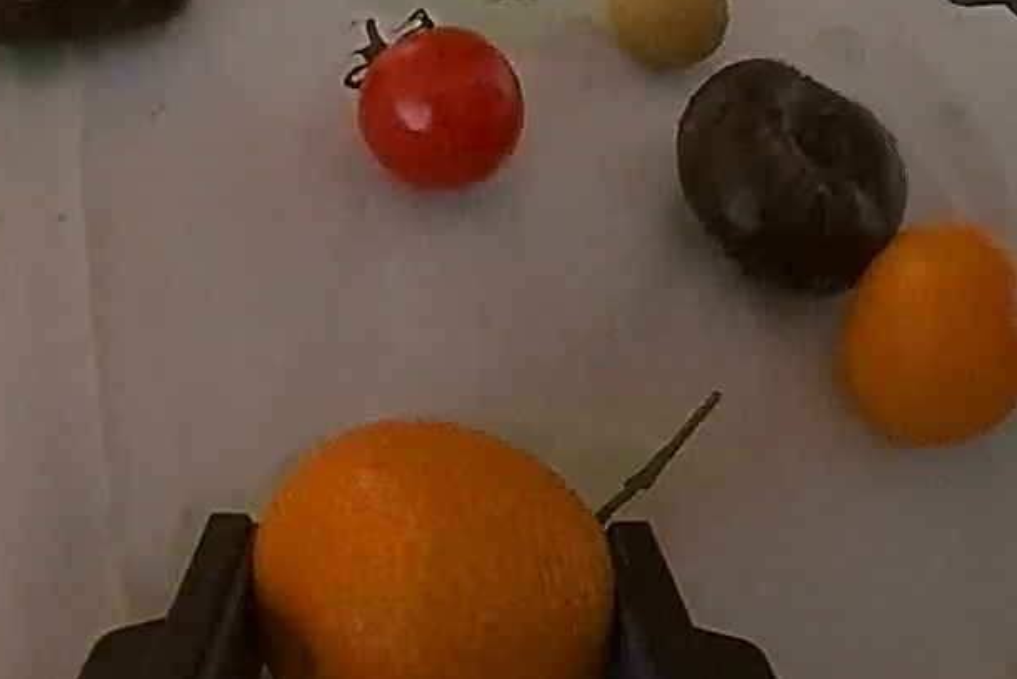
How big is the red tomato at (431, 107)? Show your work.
Real span: about 2.5 cm
Edges: (359, 107), (522, 107)
Apparent span = 522 - 359 = 163 px
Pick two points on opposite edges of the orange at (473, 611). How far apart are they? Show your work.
Real span: about 3.6 cm
Edges: (259, 611), (611, 611)
Apparent span = 611 - 259 = 352 px
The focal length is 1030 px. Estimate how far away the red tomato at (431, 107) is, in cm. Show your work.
Distance from the camera = focal length * real span / apparent span = 1030 * 2.5 / 163 = 15.8 cm
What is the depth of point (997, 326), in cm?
13.9
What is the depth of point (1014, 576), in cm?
14.8
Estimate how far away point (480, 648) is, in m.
0.09
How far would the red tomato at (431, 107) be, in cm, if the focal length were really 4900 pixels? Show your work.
Distance from the camera = focal length * real span / apparent span = 4900 * 2.5 / 163 = 75.2 cm
